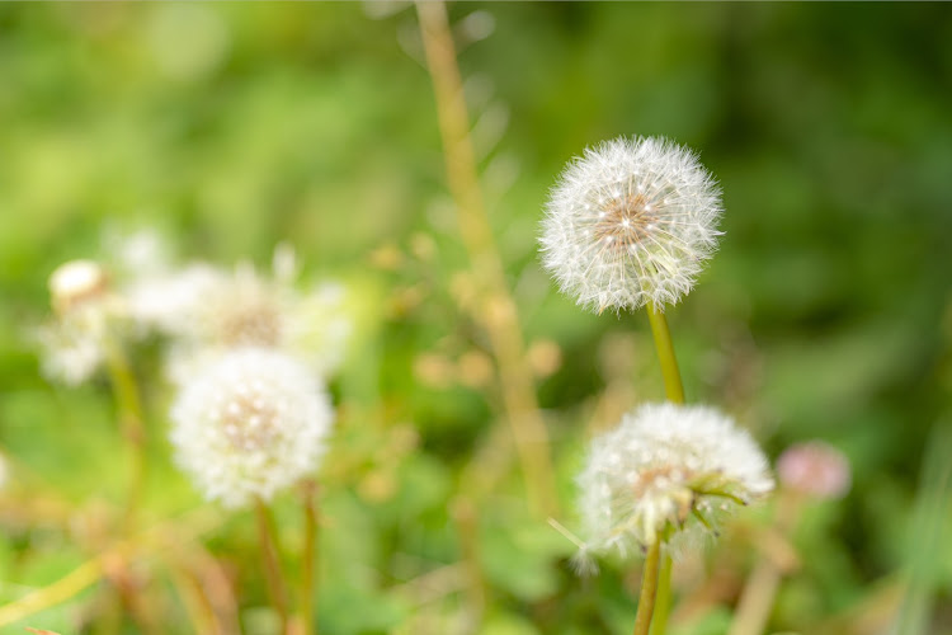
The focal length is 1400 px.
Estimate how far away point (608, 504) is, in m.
0.310
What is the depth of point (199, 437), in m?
0.346
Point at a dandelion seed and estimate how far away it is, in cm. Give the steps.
Pixel: (665, 476)
Opposite edges: (579, 507), (754, 443)
Size in the image = sqrt((754 - 579)^2 + (507 - 443)^2) = 186 px
Physical size: about 4.1 cm
Depth = focal length * physical size / size in the image = 1400 * 4.1 / 186 = 30.9 cm
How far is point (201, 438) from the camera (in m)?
0.345
